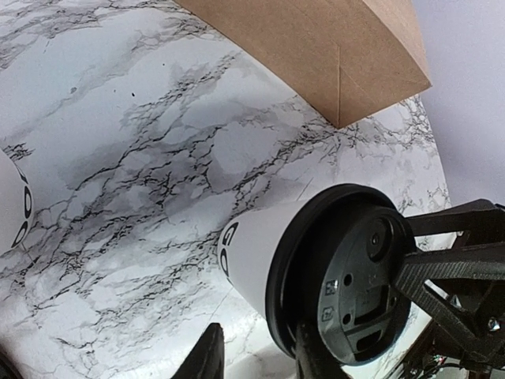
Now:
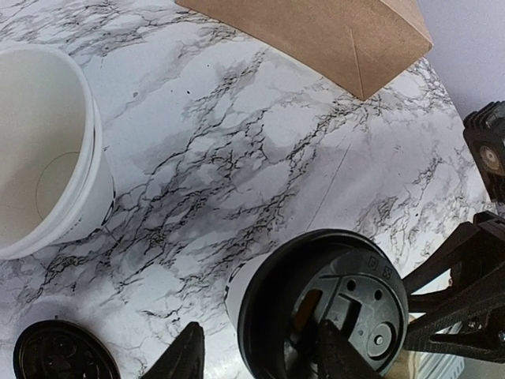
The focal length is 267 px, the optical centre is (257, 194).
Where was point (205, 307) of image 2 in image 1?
[121, 343]
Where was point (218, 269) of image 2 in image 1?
[137, 306]
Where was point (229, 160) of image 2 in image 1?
[164, 184]
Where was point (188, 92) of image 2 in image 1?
[133, 95]
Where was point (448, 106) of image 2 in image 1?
[429, 143]
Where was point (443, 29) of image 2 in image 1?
[440, 62]
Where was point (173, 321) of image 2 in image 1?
[88, 353]
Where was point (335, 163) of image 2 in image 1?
[291, 199]
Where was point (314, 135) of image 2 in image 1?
[272, 163]
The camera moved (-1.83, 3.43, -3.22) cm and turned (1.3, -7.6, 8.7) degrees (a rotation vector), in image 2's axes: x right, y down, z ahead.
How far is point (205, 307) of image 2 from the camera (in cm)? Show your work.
In image 1: (121, 343)
Lens distortion: too large to triangulate
Depth by eye ≈ 19.5 cm
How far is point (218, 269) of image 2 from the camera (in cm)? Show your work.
In image 1: (137, 306)
Lens distortion: too large to triangulate
Depth by eye ≈ 20.5 cm
